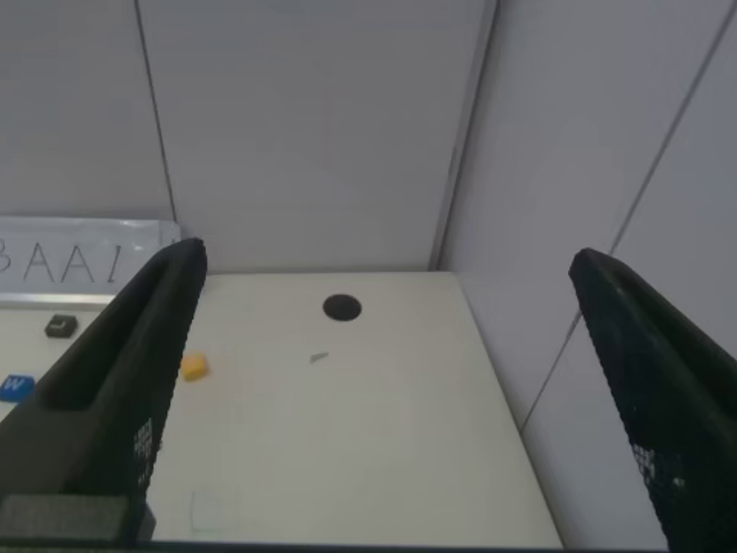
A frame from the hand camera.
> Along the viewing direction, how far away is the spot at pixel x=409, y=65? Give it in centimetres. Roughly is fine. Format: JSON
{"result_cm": 64}
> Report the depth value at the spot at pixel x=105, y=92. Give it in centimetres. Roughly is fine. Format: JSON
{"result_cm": 60}
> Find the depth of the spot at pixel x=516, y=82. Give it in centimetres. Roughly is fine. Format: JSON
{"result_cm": 61}
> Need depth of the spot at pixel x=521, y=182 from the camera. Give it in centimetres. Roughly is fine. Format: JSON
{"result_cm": 62}
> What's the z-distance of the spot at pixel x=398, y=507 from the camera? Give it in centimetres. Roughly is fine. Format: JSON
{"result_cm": 54}
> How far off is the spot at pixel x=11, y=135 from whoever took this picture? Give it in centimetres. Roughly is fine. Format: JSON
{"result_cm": 61}
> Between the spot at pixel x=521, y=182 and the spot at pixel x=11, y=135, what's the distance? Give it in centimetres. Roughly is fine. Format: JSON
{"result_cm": 64}
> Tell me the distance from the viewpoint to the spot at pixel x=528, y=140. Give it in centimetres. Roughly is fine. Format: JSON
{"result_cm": 59}
